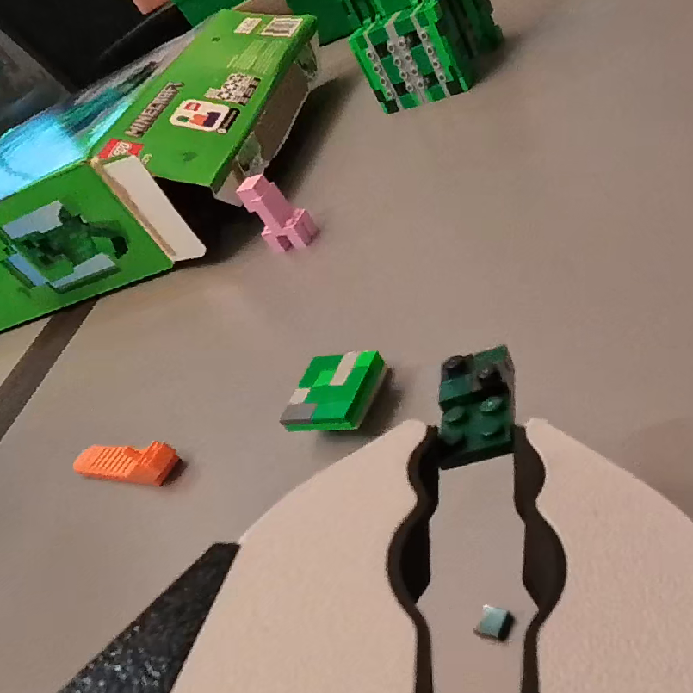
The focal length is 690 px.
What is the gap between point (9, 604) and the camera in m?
0.303

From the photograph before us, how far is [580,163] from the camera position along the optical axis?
32.0cm

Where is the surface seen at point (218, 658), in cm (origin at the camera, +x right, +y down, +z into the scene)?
(-1.4, 3.5, 7.6)

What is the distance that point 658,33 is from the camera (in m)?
0.378

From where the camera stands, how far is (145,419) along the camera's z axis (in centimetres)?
36.2

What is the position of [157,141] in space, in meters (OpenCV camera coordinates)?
(-0.104, -0.112, 0.465)

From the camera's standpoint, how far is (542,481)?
10.4cm

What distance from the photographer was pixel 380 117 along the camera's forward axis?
0.501 meters

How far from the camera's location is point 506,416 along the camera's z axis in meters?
0.140

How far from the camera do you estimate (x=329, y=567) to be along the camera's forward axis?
89 millimetres

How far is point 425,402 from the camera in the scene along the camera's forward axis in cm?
25.4
